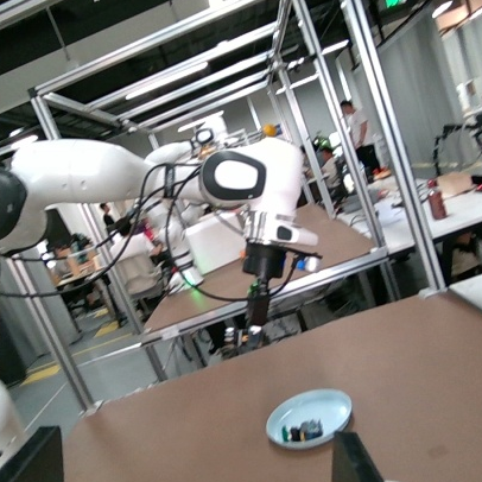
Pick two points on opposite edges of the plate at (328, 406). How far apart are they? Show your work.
True span ~ 18.3 cm
Edges: (267, 433), (350, 405)
Span in the image = sqrt((350 - 267)**2 + (433 - 405)**2) = 88 px
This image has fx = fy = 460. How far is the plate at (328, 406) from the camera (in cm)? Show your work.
Distance = focal length * true span / span in the image = 460 * 18.3 / 88 = 95.7 cm
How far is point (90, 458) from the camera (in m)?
1.171
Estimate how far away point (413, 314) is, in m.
1.275
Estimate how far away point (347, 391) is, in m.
1.029
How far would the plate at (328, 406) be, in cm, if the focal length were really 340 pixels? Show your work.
Distance = focal length * true span / span in the image = 340 * 18.3 / 88 = 70.7 cm
